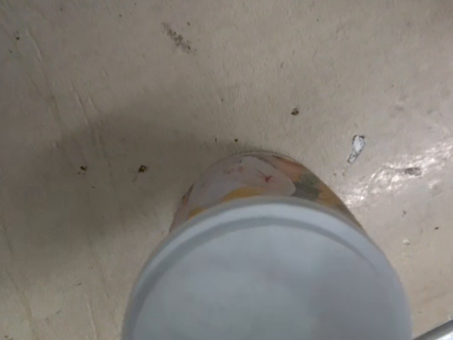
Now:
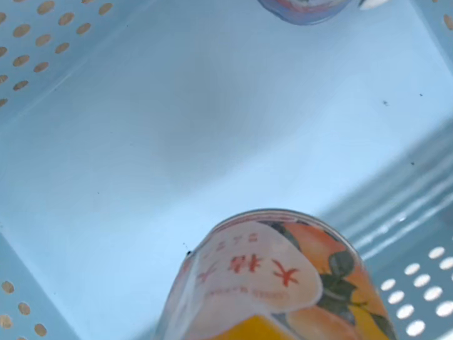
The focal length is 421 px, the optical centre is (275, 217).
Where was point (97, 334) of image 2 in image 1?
out of view
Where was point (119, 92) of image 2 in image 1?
out of view
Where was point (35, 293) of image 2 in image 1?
out of view
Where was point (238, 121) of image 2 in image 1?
out of view
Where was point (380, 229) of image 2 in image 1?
out of view
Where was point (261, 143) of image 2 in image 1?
out of view
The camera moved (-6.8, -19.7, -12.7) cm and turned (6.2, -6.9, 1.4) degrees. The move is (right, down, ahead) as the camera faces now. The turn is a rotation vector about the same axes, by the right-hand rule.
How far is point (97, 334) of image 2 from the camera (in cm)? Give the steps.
Same point in image 1: out of view, so can't triangulate
Estimated depth ≈ 26.4 cm
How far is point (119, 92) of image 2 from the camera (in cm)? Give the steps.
Same point in image 1: out of view, so can't triangulate
Estimated depth ≈ 23.6 cm
